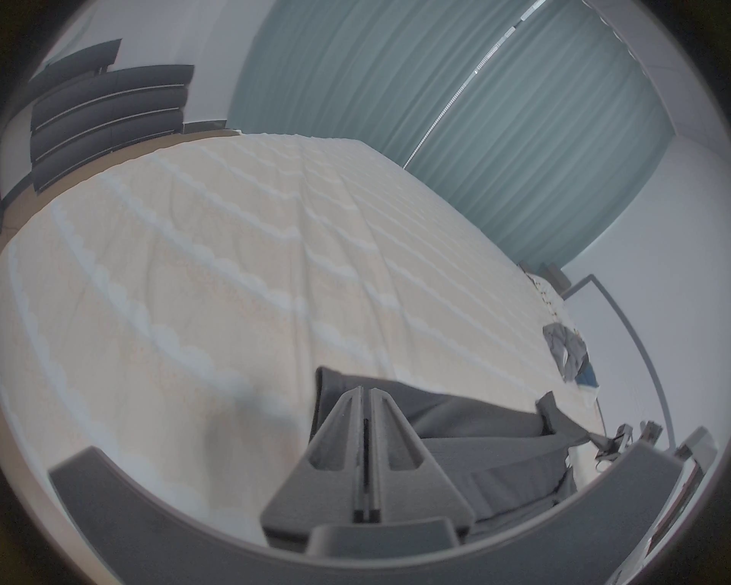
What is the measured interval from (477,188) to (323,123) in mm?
1272

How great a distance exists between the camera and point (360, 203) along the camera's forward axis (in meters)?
0.355

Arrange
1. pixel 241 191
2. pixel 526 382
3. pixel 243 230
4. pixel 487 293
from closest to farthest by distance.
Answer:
pixel 243 230 < pixel 241 191 < pixel 526 382 < pixel 487 293

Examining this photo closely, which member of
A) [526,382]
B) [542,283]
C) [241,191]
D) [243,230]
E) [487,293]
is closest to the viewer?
[243,230]

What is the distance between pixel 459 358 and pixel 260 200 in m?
0.328

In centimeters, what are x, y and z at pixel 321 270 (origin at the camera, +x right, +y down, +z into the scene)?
(-4.4, -2.2, 20.1)

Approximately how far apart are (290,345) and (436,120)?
1.614 meters

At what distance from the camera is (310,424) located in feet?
0.366

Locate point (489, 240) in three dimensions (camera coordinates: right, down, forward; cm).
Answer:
(71.5, -29.4, 100.2)

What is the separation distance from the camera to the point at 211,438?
7.6 centimetres

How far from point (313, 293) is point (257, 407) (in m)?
0.105

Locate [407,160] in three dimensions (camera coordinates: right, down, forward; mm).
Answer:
(310, -958, 1257)

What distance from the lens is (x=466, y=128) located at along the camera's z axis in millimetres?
1023

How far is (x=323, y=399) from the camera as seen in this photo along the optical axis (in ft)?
0.402

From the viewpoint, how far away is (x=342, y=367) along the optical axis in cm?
15.0

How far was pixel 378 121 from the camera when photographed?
44.59 inches

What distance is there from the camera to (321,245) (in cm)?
22.5

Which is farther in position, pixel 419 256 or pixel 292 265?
pixel 419 256

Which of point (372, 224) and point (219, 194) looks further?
point (372, 224)

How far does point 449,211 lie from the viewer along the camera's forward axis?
877mm

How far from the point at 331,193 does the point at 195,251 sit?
0.253 meters

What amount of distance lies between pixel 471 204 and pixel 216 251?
1678 millimetres

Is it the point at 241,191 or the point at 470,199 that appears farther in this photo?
the point at 470,199
